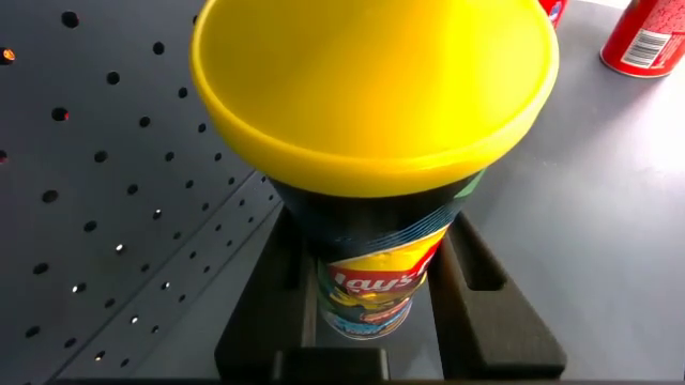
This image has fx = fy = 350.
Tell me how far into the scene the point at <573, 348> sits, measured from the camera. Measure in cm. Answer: 21.3 cm.
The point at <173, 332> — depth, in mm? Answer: 251 mm.
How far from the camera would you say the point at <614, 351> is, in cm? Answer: 20.9 cm.
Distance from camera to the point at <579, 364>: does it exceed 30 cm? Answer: No.
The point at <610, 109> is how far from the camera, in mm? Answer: 329 mm.
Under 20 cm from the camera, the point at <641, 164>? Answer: No.
